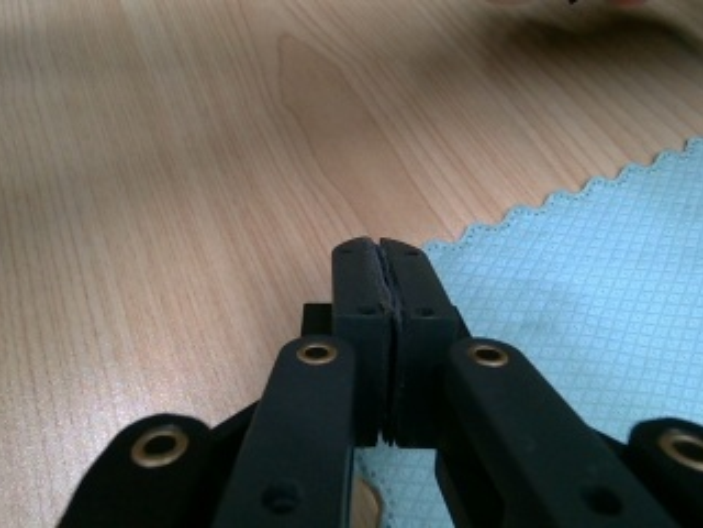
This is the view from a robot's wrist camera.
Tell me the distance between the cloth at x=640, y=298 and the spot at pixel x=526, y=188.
Close to 41 millimeters.
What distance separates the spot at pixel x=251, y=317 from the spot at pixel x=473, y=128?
Roughly 90 millimeters.
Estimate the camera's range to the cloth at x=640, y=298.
123 millimeters or so.
